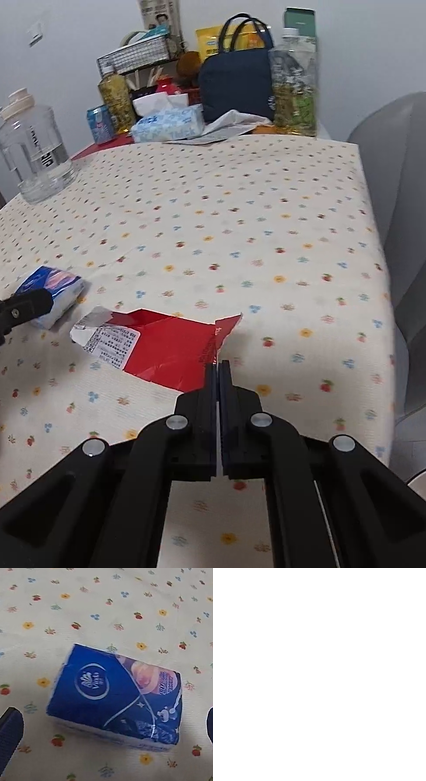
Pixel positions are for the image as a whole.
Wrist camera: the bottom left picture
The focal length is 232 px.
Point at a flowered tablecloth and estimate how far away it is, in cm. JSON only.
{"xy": [77, 584], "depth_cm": 21.3}
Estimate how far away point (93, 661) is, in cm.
14.1
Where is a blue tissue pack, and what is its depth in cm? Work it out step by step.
Position in the image: (116, 700)
Opposite edges: (56, 681), (180, 716)
Apparent span = √((180 - 56)² + (716 - 681)²) = 129 px
True span ≈ 7.3 cm
Depth = focal length × true span / apparent span = 232 × 7.3 / 129 = 13.1 cm
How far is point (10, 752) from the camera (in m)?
0.09
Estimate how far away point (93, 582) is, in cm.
21.8
